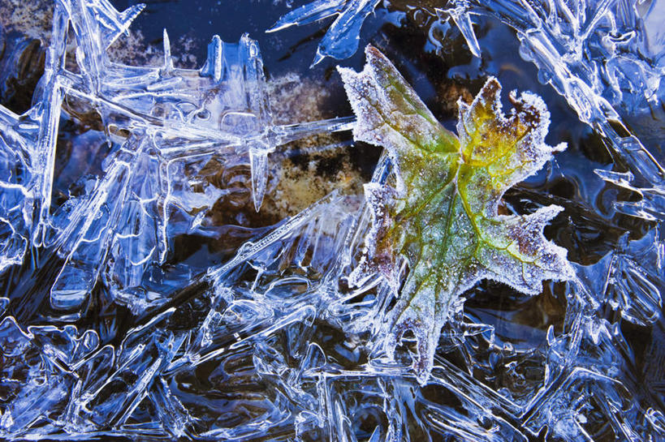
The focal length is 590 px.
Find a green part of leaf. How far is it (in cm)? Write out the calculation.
Position in the image: (449, 199)
Edge pixels: (376, 49), (427, 377)
Size in the image = √((427 − 376)² + (377 − 49)²) = 332 px
Physical size ≈ 8.0 cm
Depth = focal length × physical size / size in the image = 590 × 8.0 / 332 = 14.2 cm
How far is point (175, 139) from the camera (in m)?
0.158
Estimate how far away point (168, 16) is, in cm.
15.5
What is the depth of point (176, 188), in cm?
16.0
